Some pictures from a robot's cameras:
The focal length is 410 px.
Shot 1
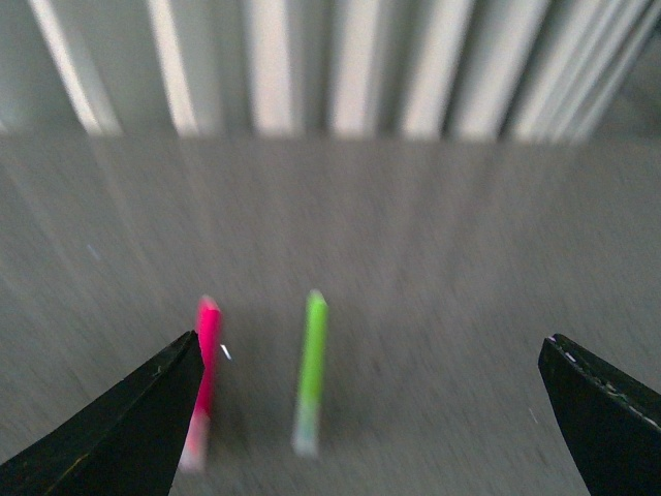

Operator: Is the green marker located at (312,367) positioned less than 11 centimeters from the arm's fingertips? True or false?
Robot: false
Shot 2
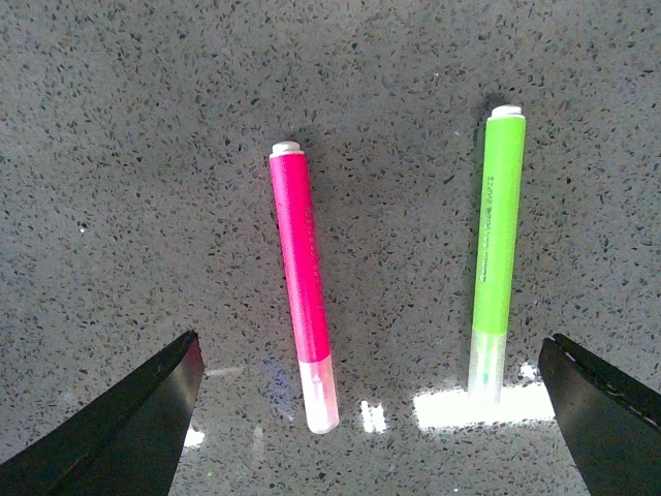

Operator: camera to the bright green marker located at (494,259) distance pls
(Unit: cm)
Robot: 17.4 centimeters
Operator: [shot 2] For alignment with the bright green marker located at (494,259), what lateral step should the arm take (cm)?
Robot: right: 6.1 centimeters
